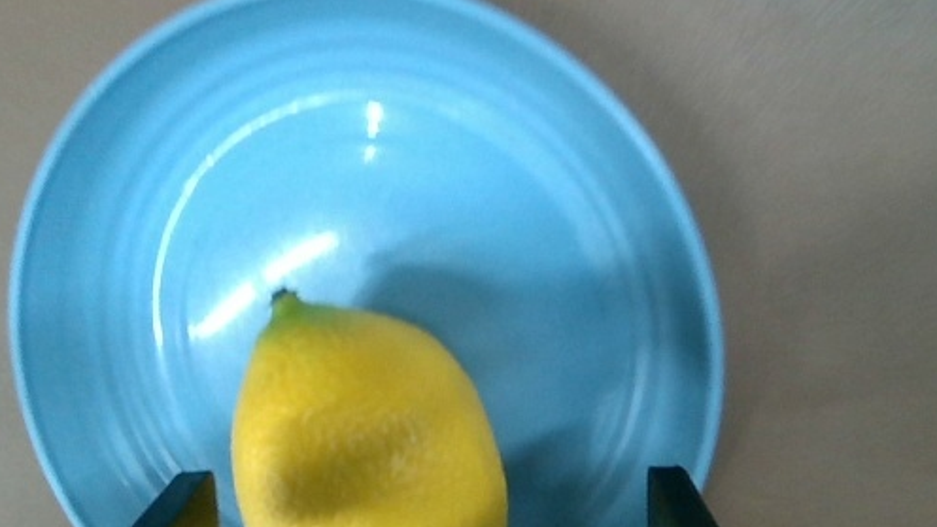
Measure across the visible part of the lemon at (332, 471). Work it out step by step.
Actual size ≈ 6.6 cm
Edges: (232, 447), (507, 515)
Size in the image = √((507 - 232)² + (515 - 447)²) = 283 px
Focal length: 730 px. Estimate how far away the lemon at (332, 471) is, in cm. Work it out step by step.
Distance = focal length · actual size / size in the image = 730 · 6.6 / 283 = 17.0 cm
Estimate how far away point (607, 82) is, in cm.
19.7
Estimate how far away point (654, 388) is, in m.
0.190
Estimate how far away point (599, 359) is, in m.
0.197
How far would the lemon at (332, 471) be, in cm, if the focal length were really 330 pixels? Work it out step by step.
Distance = focal length · actual size / size in the image = 330 · 6.6 / 283 = 7.7 cm
